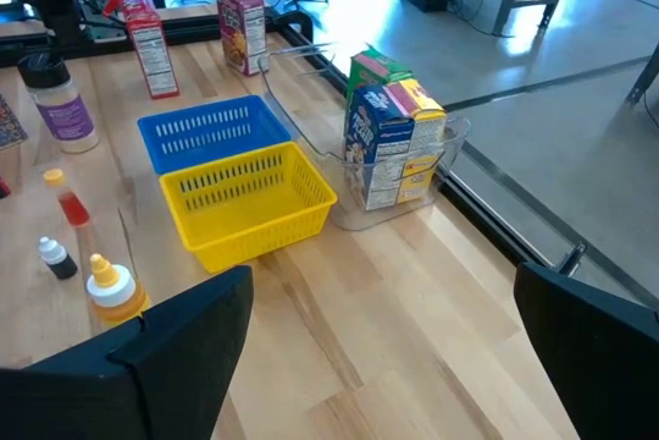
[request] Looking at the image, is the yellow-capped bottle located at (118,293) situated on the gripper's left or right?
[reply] From what I can see, left.
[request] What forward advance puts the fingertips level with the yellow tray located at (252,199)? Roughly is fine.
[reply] It's 0.35 metres.
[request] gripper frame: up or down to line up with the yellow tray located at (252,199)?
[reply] It's down.
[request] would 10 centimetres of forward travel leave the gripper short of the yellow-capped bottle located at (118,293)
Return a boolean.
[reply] True
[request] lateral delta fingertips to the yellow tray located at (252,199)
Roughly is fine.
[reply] Around 0.13 metres left.
